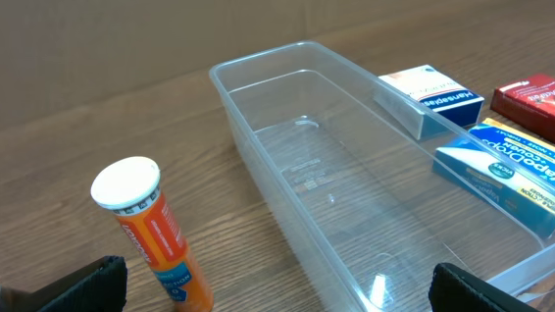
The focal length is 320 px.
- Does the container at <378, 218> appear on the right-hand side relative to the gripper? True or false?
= true
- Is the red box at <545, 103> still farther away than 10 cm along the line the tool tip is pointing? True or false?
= true
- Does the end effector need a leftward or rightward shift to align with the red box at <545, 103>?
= right
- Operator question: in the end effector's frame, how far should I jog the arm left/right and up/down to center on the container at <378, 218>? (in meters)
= right by 0.091 and down by 0.101
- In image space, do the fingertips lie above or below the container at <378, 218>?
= below
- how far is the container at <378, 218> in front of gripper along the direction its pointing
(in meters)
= 0.168
